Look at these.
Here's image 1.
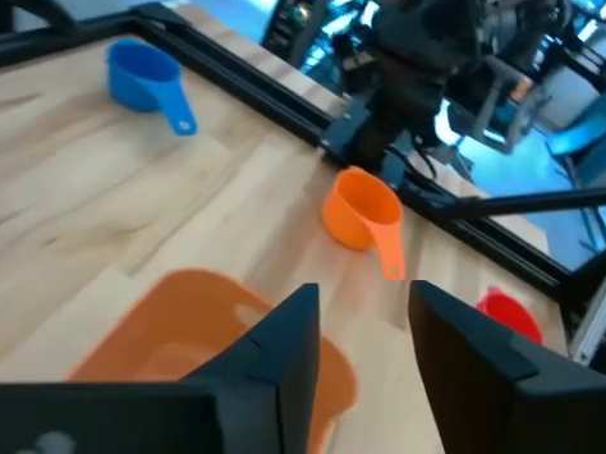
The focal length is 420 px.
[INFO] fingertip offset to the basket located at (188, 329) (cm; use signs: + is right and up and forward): [-10.6, -10.8, 14.8]
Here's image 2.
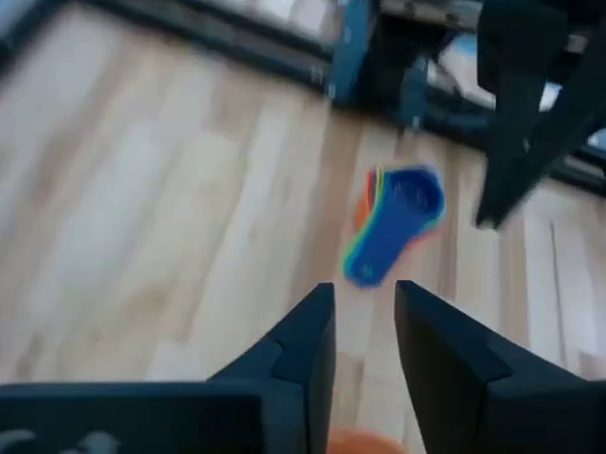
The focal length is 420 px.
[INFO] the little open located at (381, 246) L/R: right
